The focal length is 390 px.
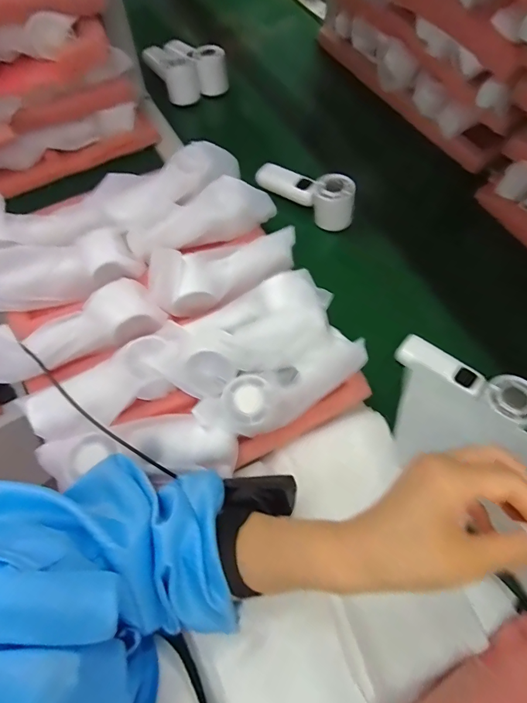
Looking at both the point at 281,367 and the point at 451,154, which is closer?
the point at 281,367

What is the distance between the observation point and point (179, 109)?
2.330 ft

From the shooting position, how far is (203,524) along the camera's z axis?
0.291 meters

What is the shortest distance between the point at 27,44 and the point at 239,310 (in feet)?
1.489

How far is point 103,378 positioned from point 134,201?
0.248 meters

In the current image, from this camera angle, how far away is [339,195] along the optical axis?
534 mm

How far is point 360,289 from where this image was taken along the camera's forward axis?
0.589 m

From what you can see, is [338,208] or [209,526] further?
[338,208]

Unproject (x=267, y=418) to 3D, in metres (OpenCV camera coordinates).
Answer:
(0.004, 0.067, 0.389)

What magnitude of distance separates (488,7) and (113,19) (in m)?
0.504

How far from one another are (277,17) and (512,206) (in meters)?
1.245

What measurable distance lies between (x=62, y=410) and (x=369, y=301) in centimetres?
43.4

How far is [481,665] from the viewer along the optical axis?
339 mm

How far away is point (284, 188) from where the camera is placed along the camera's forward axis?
0.570 m

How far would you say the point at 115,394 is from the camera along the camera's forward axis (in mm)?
395

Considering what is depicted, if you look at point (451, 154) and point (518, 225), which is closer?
point (518, 225)

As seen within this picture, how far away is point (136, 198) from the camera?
0.513 meters

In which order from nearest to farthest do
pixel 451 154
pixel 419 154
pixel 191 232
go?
1. pixel 191 232
2. pixel 451 154
3. pixel 419 154

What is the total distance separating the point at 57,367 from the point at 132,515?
218 mm

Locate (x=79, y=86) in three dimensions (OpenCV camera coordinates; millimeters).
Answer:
(-259, -373, 549)

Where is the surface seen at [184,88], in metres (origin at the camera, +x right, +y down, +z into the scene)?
(-0.136, -0.454, 0.673)

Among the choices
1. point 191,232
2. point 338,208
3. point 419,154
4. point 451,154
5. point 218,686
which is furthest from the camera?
point 419,154

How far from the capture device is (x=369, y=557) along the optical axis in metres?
0.241
